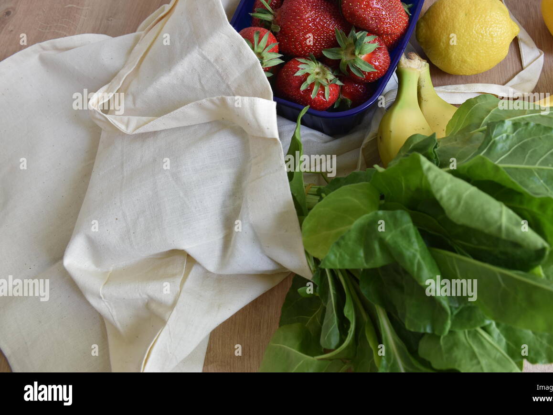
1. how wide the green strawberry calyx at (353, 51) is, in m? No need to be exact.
Something like 0.04 m.
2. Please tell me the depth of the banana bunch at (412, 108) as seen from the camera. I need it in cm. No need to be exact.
Roughly 53 cm from the viewpoint.
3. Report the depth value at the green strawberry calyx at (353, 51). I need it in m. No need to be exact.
The depth is 0.51 m.
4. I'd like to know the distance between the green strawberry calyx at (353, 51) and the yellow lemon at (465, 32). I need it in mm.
Close to 106 mm.
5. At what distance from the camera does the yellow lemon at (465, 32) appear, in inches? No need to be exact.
I'd estimate 22 in.
